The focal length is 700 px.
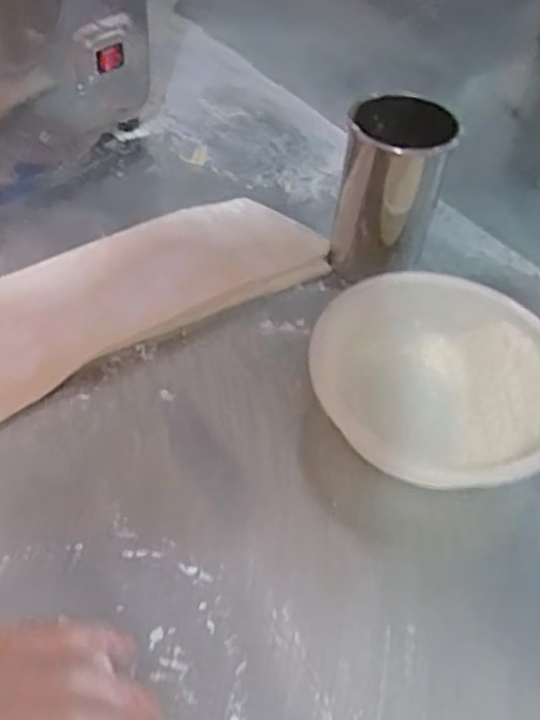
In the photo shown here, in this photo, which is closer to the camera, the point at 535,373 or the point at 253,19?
the point at 535,373

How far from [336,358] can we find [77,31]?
0.417 meters

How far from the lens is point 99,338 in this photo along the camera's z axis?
604mm

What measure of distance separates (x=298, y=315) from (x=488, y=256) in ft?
0.707

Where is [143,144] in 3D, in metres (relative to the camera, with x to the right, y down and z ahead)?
(-0.151, -0.258, 0.822)

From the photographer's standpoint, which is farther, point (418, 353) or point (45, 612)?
point (418, 353)

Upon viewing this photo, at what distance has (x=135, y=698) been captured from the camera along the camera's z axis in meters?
0.417

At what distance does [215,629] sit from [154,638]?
38 mm

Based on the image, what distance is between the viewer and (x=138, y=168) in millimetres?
796

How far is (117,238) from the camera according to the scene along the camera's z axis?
660 millimetres

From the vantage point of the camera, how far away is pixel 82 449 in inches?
21.01

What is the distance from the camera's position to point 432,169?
0.595 m

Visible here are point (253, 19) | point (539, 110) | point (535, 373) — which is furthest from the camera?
point (253, 19)

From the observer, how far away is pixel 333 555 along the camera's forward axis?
0.503 metres

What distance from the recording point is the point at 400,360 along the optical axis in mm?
616

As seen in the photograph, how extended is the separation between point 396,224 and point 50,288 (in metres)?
0.327

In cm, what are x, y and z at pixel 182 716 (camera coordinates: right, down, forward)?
(-5.2, 20.9, 42.0)

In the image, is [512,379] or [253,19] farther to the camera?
[253,19]

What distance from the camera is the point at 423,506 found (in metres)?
0.544

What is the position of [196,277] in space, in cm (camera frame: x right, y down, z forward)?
(-6.9, -7.8, 65.2)

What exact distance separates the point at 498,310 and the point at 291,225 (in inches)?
8.98

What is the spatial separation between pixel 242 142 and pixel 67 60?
22.8 cm

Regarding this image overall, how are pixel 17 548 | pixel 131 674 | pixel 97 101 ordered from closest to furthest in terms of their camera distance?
pixel 131 674, pixel 17 548, pixel 97 101
